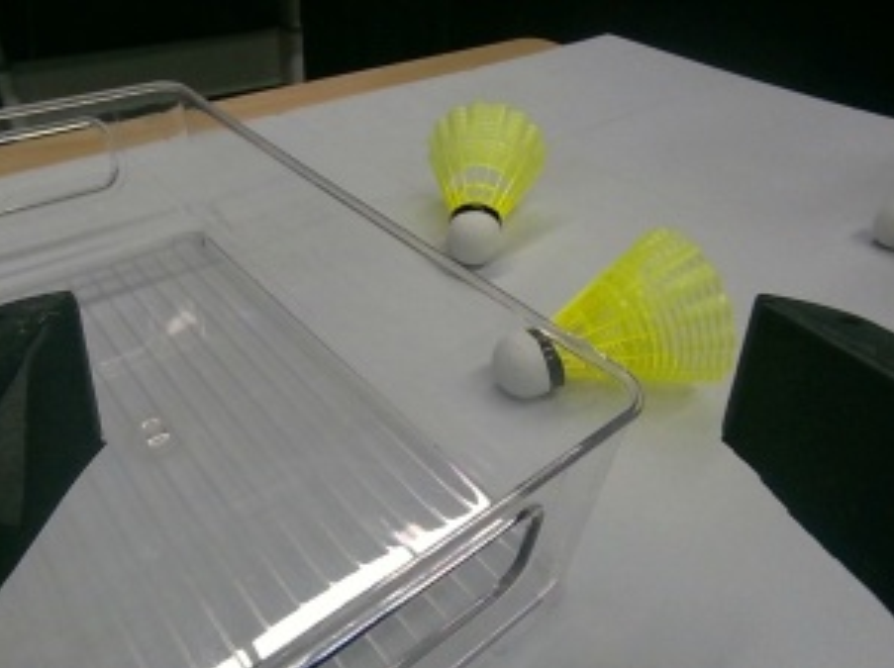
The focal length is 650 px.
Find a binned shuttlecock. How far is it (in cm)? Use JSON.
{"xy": [485, 143], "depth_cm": 32.4}
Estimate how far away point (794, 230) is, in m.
0.366
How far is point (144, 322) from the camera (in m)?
0.276
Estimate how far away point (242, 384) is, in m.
0.249
